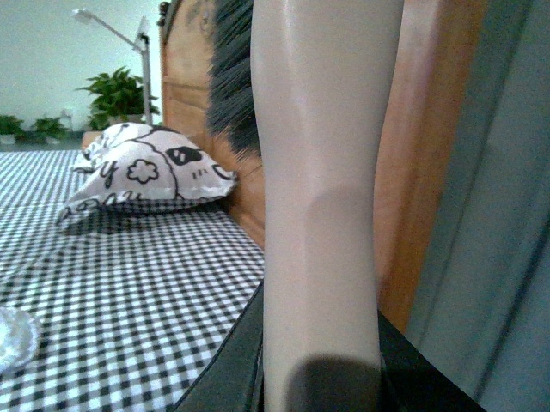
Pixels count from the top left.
What is the depth value of the brush at pixel (322, 172)? Tell me briefly.

That's 7.0 cm.

Point (397, 244) and point (333, 239): which of them is farther from the lens? Tell me briefly.

Point (397, 244) is the farther one.

Depth reading at point (398, 276)? Tell me briefly.

Roughly 38.9 cm from the viewpoint.

